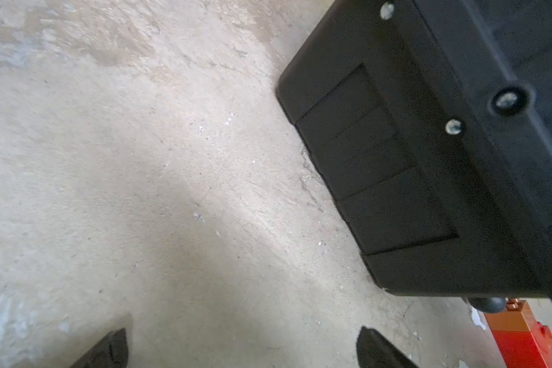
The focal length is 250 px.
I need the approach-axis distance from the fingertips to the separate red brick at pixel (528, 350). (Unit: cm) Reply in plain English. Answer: Along where the gripper points, the separation between its tips and the separate red brick at pixel (528, 350) is 10.1 centimetres.
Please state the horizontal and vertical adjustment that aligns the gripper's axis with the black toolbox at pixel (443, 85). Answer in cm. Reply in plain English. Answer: The sideways and vertical offset from the gripper's axis to the black toolbox at pixel (443, 85) is 9.0 centimetres right and 8.1 centimetres up.
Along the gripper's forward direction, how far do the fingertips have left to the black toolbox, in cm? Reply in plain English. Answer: In the pointing direction, the distance still to close between the jaws and the black toolbox is 6.2 centimetres.
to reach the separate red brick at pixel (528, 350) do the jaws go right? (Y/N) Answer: Y
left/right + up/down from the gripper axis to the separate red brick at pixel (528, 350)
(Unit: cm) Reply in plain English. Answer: Aligning the claw with the separate red brick at pixel (528, 350) in the end effector's frame takes 28.7 centimetres right and 15.3 centimetres down.
